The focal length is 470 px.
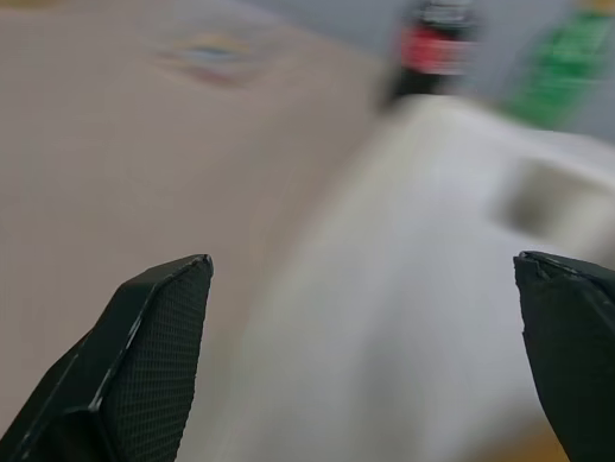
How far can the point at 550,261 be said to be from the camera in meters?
0.087

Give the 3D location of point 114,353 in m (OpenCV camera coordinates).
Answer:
(-0.026, 0.016, 0.064)

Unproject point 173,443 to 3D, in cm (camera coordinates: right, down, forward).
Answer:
(-2.2, 3.6, 7.9)

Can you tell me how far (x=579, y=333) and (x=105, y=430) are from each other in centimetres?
7.2

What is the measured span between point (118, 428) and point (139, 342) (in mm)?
11

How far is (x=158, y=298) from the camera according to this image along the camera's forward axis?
2.95 inches

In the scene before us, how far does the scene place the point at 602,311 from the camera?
6.9 cm

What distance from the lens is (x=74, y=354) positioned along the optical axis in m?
0.065

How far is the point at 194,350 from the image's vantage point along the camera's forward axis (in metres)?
0.092

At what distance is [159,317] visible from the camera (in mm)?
74

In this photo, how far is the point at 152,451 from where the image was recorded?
0.070 metres

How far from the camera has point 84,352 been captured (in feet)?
0.213

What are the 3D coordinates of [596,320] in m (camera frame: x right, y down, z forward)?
(0.044, 0.014, 0.070)

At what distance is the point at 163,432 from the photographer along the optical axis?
7.4cm
